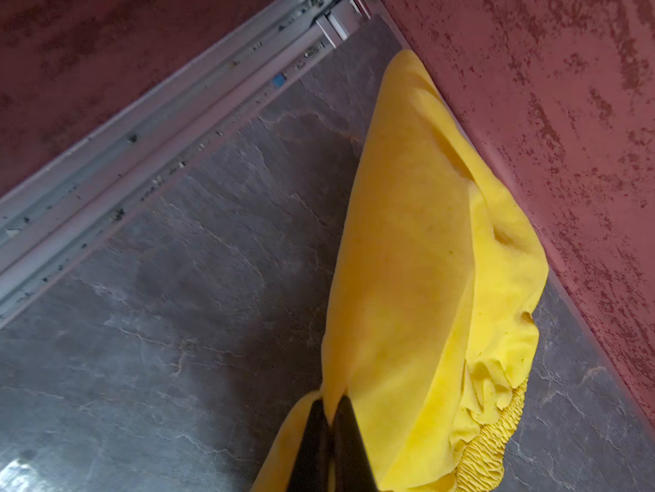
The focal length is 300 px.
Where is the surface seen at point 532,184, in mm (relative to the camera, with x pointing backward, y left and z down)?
(-295, -206, -57)

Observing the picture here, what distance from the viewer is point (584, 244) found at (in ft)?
0.976

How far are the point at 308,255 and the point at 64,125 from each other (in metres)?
0.174

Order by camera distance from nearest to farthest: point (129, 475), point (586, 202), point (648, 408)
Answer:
point (129, 475) → point (586, 202) → point (648, 408)

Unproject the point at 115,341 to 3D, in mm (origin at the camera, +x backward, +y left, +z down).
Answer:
(-176, 125, 53)

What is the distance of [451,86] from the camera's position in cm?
28.4

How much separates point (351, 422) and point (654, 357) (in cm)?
44.8

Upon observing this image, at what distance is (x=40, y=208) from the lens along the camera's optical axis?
198 mm

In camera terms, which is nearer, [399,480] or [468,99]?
[399,480]

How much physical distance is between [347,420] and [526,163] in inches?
11.82

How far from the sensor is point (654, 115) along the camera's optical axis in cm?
19.6

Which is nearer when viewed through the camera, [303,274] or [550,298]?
[303,274]

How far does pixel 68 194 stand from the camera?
19.8 centimetres

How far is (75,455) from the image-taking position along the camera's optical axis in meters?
0.168

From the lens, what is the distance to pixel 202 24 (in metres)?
0.212

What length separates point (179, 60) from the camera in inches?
8.88

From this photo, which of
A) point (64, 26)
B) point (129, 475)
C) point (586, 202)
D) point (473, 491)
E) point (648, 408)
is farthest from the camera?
point (648, 408)

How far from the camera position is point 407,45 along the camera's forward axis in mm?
272

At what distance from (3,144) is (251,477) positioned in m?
0.238

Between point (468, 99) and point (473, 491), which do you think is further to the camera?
point (468, 99)

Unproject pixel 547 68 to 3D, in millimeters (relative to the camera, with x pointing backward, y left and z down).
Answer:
(-220, -165, -125)

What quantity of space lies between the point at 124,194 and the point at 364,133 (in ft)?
0.579

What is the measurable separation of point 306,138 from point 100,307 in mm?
167
